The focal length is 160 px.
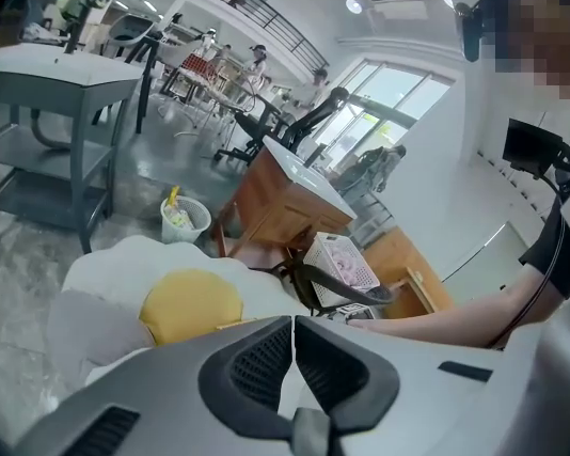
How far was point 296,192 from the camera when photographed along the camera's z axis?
0.677 meters

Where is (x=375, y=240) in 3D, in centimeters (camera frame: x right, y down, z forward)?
(164.6, 22.4, 269.7)

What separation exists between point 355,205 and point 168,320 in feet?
10.317

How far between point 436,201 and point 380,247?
4.227ft

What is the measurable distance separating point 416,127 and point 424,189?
1467mm

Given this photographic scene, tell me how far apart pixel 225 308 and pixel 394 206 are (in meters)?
3.111

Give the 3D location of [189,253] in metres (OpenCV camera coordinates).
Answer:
(-0.477, 0.124, 0.741)

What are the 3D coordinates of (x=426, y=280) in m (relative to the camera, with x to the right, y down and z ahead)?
(2.234, 0.811, 1.962)

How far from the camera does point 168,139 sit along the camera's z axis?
3.681 feet

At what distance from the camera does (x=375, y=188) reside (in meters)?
2.103

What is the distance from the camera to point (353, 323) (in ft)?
1.023

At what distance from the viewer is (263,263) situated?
1.152m

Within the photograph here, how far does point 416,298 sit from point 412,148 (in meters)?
2.775

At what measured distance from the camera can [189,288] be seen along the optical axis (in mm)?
585

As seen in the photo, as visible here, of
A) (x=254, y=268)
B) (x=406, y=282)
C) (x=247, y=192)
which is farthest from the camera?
(x=406, y=282)

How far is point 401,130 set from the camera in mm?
3006

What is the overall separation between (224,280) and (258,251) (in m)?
0.495

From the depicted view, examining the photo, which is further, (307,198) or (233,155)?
(233,155)

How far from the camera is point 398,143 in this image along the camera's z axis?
107.03 inches

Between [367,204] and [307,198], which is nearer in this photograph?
[307,198]

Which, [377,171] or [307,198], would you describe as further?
[377,171]

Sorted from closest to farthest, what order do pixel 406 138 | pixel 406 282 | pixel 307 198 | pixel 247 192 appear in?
1. pixel 307 198
2. pixel 247 192
3. pixel 406 282
4. pixel 406 138

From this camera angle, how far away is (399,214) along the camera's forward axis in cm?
253.0
